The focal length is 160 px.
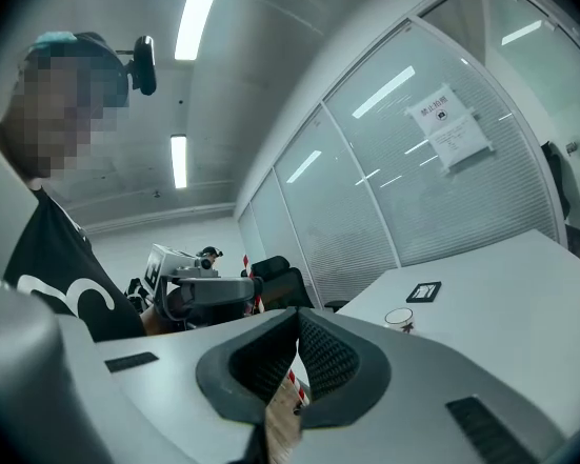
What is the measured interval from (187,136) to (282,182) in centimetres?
207.9

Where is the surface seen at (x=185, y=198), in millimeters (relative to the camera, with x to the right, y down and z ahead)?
(-2494, -795, 3392)

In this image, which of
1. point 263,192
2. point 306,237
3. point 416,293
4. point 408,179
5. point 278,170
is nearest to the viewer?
point 416,293

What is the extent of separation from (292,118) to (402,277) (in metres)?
1.925

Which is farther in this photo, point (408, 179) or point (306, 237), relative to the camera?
point (306, 237)

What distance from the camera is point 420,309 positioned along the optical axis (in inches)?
17.37

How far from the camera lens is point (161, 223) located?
314.8 cm

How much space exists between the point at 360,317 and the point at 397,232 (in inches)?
28.81

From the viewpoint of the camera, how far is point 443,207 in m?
0.740

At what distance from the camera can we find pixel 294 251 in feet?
6.938

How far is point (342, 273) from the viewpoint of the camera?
4.936ft

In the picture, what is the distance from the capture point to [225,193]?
382.9 centimetres

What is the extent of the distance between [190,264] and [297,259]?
190.8cm

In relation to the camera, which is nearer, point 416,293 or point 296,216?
point 416,293

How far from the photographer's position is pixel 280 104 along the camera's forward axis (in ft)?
5.675

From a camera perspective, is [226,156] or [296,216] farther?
[226,156]

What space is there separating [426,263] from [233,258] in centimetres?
355.3

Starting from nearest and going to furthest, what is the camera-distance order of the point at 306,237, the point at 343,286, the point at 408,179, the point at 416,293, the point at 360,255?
the point at 416,293 < the point at 408,179 < the point at 360,255 < the point at 343,286 < the point at 306,237

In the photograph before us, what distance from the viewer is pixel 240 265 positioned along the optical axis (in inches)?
140.92

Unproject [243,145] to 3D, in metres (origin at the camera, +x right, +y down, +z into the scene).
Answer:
(-0.905, -1.663, 2.790)

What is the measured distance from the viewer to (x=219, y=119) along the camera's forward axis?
7.471 ft

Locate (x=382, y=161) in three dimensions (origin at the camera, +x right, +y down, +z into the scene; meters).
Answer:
(0.681, -0.522, 1.009)

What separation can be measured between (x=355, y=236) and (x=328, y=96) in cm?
135.3
